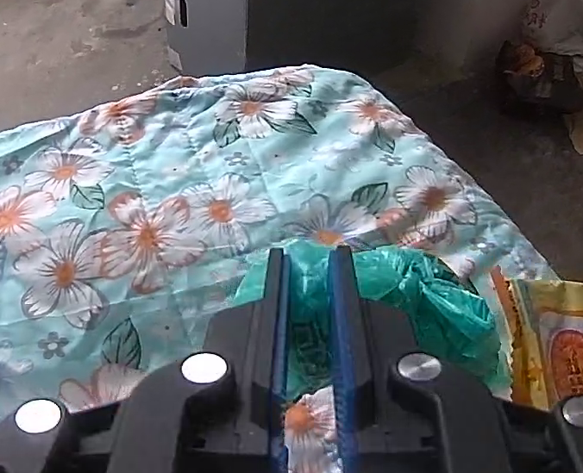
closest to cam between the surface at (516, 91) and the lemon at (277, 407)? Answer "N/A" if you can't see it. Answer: N/A
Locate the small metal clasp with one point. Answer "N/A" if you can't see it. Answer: N/A
From this vantage point, how far off is the surface at (13, 125)? Answer: About 116.3 centimeters.
Locate the crumpled green plastic bag with one point. Answer "N/A" if you can't see it. Answer: (426, 302)
Judging from the image, how far is the surface at (101, 361) from the floral quilt at (24, 249)? Answer "N/A" if you can't see it. Answer: Straight line: 9.7 centimeters.
Depth to the surface at (513, 263), please. Answer: It's 35.3 centimeters away.
